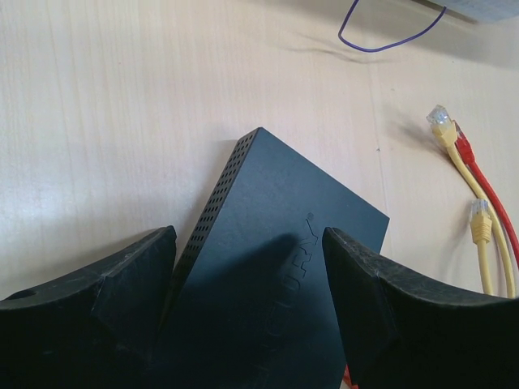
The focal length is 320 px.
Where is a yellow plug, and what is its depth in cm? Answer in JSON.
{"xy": [480, 220], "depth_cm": 25.5}
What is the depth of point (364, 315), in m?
0.092
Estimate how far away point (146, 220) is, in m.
0.148
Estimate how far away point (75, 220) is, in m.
0.134
